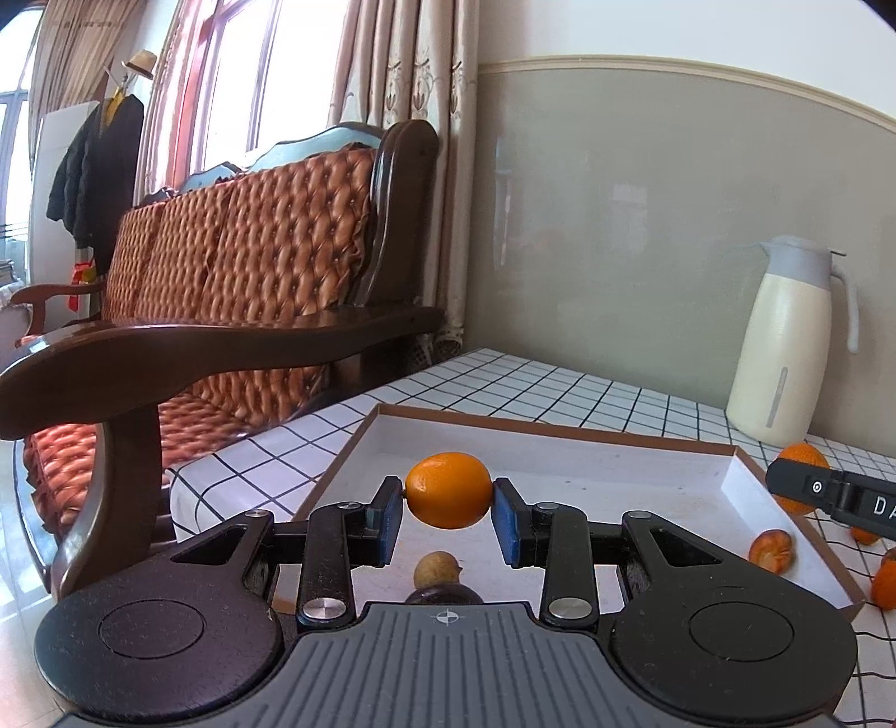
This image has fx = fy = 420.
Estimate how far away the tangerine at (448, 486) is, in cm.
14.4
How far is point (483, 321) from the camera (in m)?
0.769
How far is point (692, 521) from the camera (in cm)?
28.2
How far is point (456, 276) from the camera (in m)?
0.735
